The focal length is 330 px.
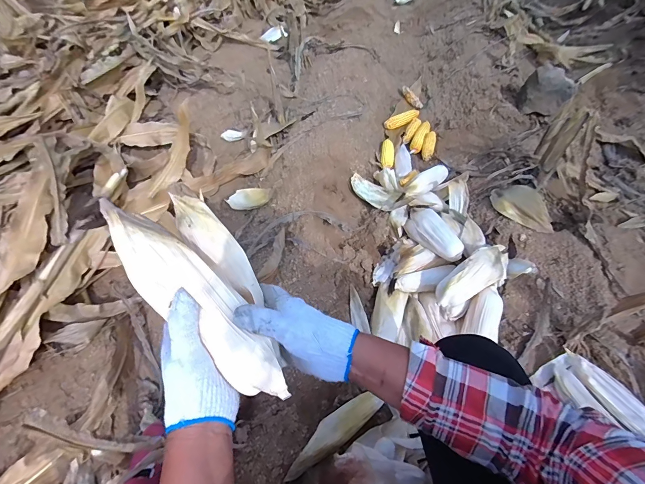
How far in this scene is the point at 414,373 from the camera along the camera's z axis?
0.32 metres

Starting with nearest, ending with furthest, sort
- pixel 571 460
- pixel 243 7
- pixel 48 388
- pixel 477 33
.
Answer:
pixel 571 460 < pixel 48 388 < pixel 477 33 < pixel 243 7

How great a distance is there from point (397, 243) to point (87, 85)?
121.1 centimetres

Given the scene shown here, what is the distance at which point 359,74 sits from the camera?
142.7 cm

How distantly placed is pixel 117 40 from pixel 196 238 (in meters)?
1.35

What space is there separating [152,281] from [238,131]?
1.13 metres

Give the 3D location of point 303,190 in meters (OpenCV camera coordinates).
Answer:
(-0.057, -0.158, 1.023)

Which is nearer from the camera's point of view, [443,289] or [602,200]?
[443,289]

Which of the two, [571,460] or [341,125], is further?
[341,125]

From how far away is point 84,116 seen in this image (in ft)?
3.88

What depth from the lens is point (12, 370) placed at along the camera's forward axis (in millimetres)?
716

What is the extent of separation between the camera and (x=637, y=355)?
764 millimetres

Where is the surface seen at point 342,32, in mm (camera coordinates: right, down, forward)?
(104, -1069, 1695)

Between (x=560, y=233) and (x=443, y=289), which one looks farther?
(x=560, y=233)

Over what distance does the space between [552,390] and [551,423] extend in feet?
1.72

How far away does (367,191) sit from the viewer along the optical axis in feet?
3.62

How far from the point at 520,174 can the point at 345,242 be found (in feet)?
1.89

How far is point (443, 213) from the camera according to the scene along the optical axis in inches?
40.02

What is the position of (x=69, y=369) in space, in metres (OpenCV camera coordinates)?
(-0.612, 0.308, 0.805)

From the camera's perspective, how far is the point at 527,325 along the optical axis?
80.1 centimetres

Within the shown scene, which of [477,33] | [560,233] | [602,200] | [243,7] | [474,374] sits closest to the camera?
[474,374]

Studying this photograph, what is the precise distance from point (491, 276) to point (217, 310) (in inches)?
28.65

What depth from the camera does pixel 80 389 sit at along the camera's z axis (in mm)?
790
